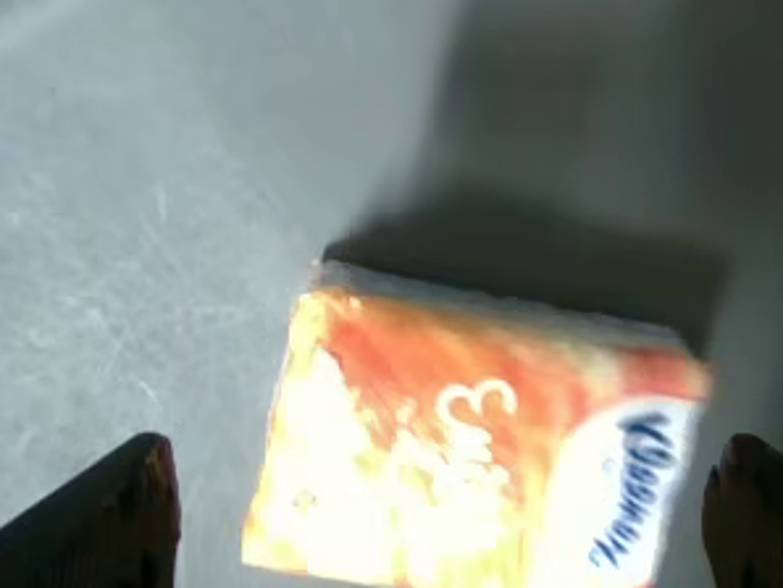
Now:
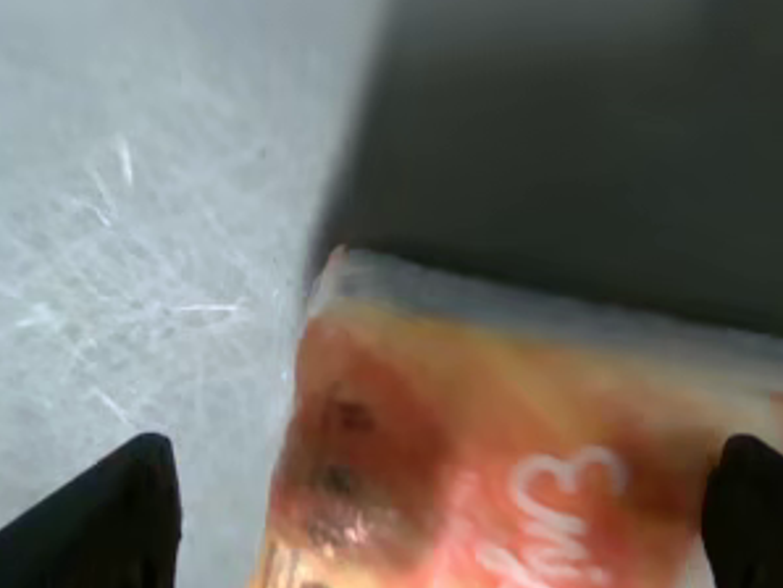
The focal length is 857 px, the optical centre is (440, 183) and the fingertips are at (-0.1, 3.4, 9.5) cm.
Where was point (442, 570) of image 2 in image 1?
[393, 471]
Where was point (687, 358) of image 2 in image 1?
[560, 326]
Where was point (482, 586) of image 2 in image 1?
[420, 482]
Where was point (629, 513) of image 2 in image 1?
[519, 426]
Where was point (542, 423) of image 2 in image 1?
[459, 366]
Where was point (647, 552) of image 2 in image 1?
[533, 455]
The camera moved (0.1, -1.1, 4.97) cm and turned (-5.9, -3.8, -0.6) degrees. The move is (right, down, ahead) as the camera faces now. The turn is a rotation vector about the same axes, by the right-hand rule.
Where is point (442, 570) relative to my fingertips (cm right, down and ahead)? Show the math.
In image 1: (393, 471)
Lens distortion: small
Without the rotation = (393, 471) rotated by (5.9, 3.8, 0.6) degrees = (448, 375)
Disparity in y = 375 - 570 = -195 px
Pixels from centre = 375 - 183 = 192 px
Depth = (focal length * move down - pixels from centre * move ahead) / disparity = (857 * (-1.1) - 192 * 4.97) / (-195) = (-942.7 - 954.24) / (-195) = -1896.94 / (-195) = 9.7 cm
Right of the camera = (x - centre x) * depth / focal length = (442 - 440) * 9.7 / 857 = 0.0 cm
Down from the camera = (y - centre y) * depth / focal length = (570 - 183) * 9.7 / 857 = 4.4 cm
Offset = (right, down, depth) - fingertips = (0.0, 4.4, 9.7) - (-0.1, 3.4, 9.5) = (0.1, 1.0, 0.2) cm
Is that point where the fingertips would close? maybe
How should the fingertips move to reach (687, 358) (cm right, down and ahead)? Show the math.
In image 1: (560, 326)
Lens distortion: small
Without the rotation = (560, 326) rotated by (5.9, 3.8, 0.6) degrees = (616, 239)
Disparity in y = 239 - 358 = -119 px
Pixels from centre = 239 - 183 = 56 px
Depth = (focal length * move down - pixels from centre * move ahead) / disparity = (857 * (-1.1) - 56 * 4.97) / (-119) = (-942.7 - 278.32) / (-119) = -1221.02 / (-119) = 10.3 cm
Right of the camera = (x - centre x) * depth / focal length = (687 - 440) * 10.3 / 857 = 3.0 cm
Down from the camera = (y - centre y) * depth / focal length = (358 - 183) * 10.3 / 857 = 2.1 cm
Offset = (right, down, depth) - fingertips = (3.0, 2.1, 10.3) - (-0.1, 3.4, 9.5) = (3.1, -1.3, 0.8) cm
Is that point where the fingertips would close? maybe
